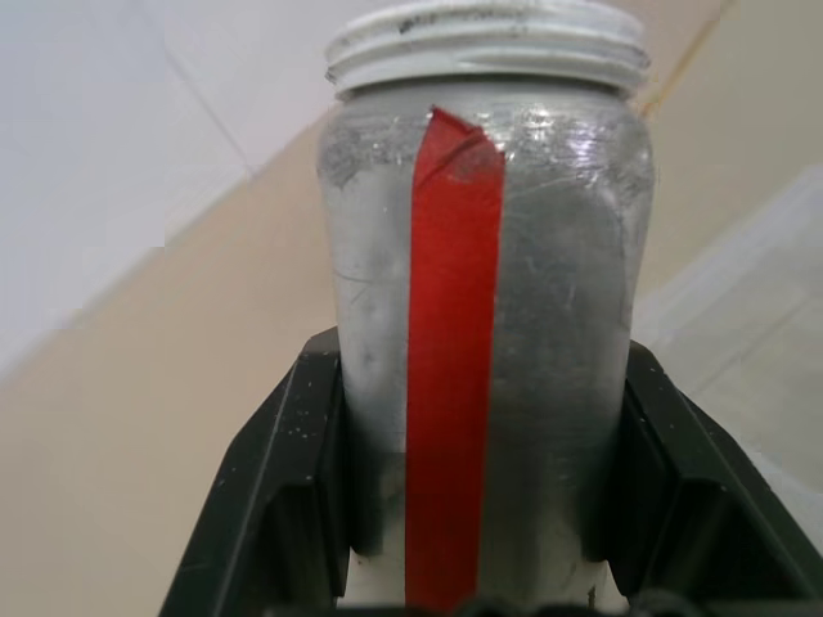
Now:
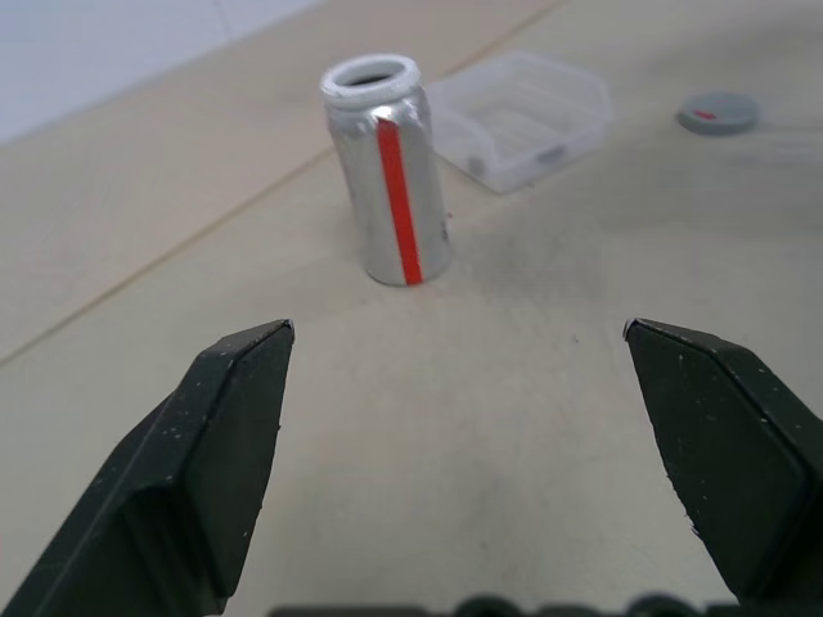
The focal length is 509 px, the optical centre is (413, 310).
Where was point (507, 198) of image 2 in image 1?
out of view
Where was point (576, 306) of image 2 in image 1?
out of view
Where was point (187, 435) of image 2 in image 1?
on the gripper
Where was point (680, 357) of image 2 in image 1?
on the gripper
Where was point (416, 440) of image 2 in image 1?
out of view
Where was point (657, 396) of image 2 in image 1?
on the gripper
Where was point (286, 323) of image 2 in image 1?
on the gripper
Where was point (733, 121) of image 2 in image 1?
out of view
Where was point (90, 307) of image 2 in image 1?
out of view
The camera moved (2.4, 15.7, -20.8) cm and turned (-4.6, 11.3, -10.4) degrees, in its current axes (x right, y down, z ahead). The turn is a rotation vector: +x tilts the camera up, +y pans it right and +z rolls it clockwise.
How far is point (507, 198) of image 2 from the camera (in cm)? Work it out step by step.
In image 1: out of view, so can't triangulate
Depth by eye ≈ 31.7 cm
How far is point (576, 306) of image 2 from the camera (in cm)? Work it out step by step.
In image 1: out of view, so can't triangulate
Depth by eye ≈ 24.7 cm
